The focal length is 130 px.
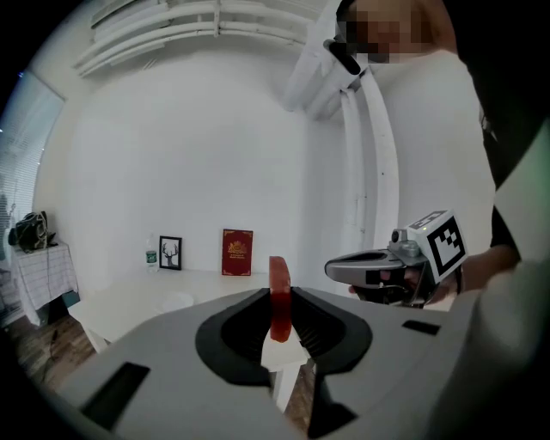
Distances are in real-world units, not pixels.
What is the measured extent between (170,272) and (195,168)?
2.129 feet

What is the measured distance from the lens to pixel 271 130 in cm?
80.5

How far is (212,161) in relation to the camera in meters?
0.722

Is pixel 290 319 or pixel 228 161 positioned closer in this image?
pixel 290 319

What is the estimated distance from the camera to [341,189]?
3.043 ft

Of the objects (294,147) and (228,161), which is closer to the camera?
(228,161)

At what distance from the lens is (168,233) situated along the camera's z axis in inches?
26.09

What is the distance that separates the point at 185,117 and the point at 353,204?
4.003ft

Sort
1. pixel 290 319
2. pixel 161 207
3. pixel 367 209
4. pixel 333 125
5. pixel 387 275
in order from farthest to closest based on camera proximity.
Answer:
pixel 333 125
pixel 161 207
pixel 367 209
pixel 387 275
pixel 290 319

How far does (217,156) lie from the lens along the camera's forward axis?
0.728m

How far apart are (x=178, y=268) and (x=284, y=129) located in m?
1.169

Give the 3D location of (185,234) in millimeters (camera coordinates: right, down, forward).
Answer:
(-555, 82, 689)

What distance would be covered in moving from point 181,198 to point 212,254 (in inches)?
15.43

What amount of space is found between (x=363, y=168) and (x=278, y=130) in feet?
2.096

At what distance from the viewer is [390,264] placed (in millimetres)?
127

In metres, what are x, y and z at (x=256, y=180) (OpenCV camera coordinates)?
(-0.128, -0.255, 0.785)

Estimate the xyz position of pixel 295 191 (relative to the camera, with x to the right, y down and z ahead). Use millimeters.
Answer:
(121, -196, 842)

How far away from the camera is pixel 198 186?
2.313 feet

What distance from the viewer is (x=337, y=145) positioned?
92.6 cm

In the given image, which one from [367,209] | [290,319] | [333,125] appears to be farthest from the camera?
[333,125]

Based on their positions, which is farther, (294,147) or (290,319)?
(294,147)

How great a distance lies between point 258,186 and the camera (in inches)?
31.02

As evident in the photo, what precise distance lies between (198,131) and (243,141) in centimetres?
32.5
